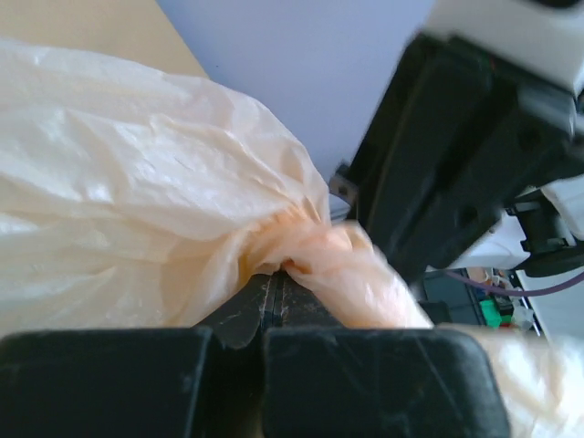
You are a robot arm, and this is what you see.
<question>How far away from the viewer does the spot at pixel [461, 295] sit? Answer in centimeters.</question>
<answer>Close to 205.3 cm.</answer>
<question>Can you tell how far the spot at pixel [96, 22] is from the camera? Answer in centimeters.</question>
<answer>Maybe 33.8 cm.</answer>
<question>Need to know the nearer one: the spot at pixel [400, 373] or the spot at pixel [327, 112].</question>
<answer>The spot at pixel [400, 373] is closest.</answer>
